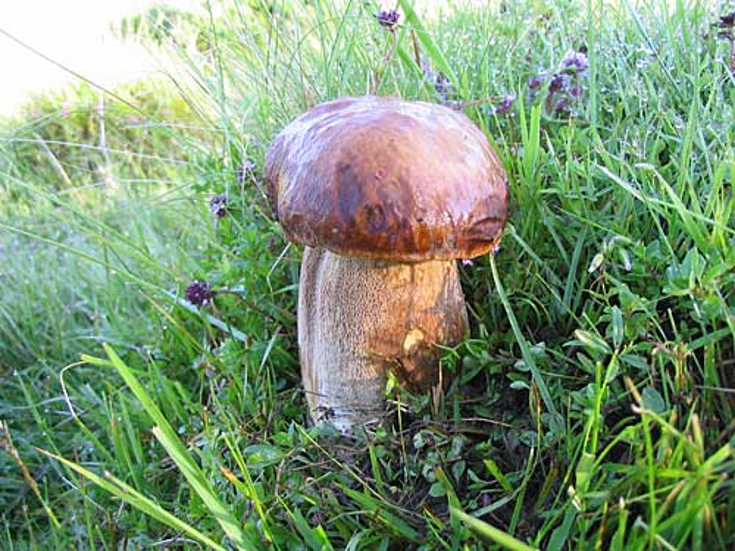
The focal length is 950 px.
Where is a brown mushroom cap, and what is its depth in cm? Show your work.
Pixel: (387, 181)
Edge pixels: (266, 163), (504, 199)
Span in the image = sqrt((504 - 266)^2 + (199 - 163)^2) = 241 px
Actual span: about 10.1 cm
Distance from the camera = focal length * actual span / span in the image = 950 * 10.1 / 241 = 39.8 cm
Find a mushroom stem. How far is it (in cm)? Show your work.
Pixel: (372, 329)
Edge pixels: (306, 394), (453, 260)
Span in the image = sqrt((453 - 306)^2 + (394 - 260)^2) = 199 px
Actual span: about 9.5 cm
Distance from the camera = focal length * actual span / span in the image = 950 * 9.5 / 199 = 45.4 cm
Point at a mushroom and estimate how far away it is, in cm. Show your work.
Pixel: (381, 243)
Edge pixels: (349, 431), (396, 99)
Span in the image = sqrt((396 - 349)^2 + (431 - 99)^2) = 335 px
Actual span: about 14.6 cm
Distance from the camera = focal length * actual span / span in the image = 950 * 14.6 / 335 = 41.4 cm
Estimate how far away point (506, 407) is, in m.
0.433
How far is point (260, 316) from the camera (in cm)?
52.8
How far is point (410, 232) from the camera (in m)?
0.391
